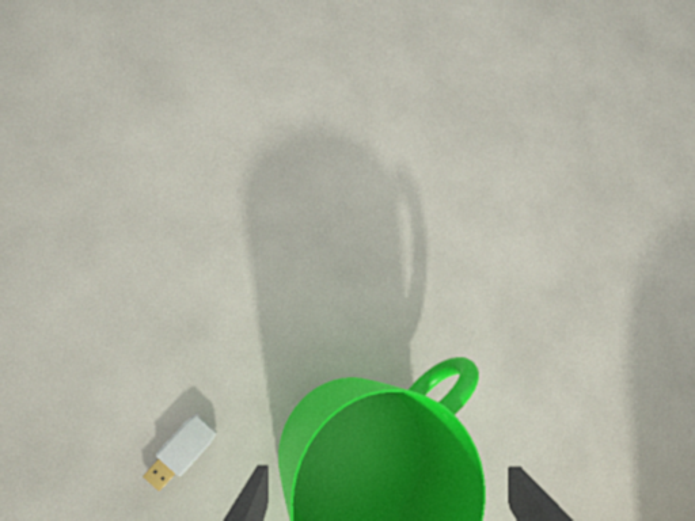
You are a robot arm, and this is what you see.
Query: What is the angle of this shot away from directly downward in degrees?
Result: 17
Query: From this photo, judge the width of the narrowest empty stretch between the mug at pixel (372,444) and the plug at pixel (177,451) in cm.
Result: 3.6
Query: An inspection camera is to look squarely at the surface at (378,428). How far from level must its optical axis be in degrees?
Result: 90
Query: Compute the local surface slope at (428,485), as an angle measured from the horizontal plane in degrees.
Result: 89
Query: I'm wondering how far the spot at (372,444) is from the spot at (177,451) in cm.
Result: 10.9
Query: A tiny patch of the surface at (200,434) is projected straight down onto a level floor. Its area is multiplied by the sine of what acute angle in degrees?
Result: 87
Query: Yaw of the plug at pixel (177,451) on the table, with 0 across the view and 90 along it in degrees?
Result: 48
